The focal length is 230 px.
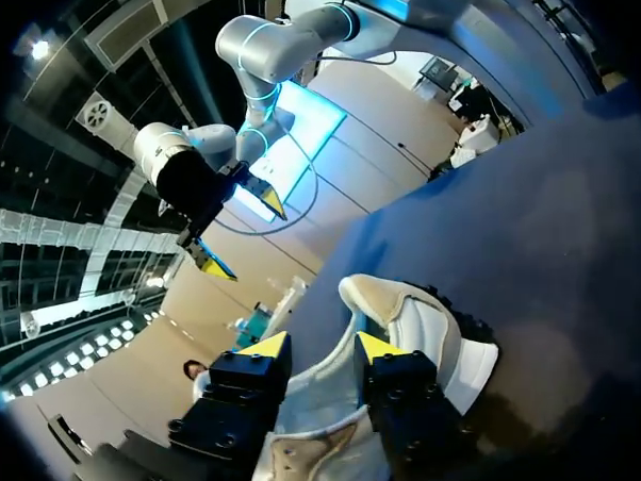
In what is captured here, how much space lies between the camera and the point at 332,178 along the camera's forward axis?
217.1 centimetres

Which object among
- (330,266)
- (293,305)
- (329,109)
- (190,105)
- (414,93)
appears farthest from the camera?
(190,105)

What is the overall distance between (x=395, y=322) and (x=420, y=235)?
288 mm

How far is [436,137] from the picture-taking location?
2.217 m

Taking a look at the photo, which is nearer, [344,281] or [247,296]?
[344,281]

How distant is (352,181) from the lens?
2.192 meters

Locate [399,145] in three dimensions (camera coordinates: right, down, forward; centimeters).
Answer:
(86.3, -105.1, 220.6)

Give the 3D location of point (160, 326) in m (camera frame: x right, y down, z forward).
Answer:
(-1.952, 1.017, 2.077)

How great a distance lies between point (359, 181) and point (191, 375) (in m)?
2.438

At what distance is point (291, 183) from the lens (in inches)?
65.46

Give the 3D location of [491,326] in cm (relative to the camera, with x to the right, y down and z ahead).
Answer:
(13.8, 6.8, 13.3)

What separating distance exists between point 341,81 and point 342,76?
8.6 centimetres

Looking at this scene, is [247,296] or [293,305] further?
[247,296]

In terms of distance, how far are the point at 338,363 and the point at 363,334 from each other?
0.062 meters

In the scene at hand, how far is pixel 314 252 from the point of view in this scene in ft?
7.270

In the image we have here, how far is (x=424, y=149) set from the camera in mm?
2218

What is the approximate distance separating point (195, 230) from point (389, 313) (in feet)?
0.800

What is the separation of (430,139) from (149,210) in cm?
632.6

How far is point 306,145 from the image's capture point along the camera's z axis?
1.562 metres

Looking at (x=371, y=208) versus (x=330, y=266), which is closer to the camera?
(x=330, y=266)

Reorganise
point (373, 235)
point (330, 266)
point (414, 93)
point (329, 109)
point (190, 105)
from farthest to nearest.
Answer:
point (190, 105)
point (414, 93)
point (329, 109)
point (330, 266)
point (373, 235)

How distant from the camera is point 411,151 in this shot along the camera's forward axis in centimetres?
221.5

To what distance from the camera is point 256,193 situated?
0.831 ft
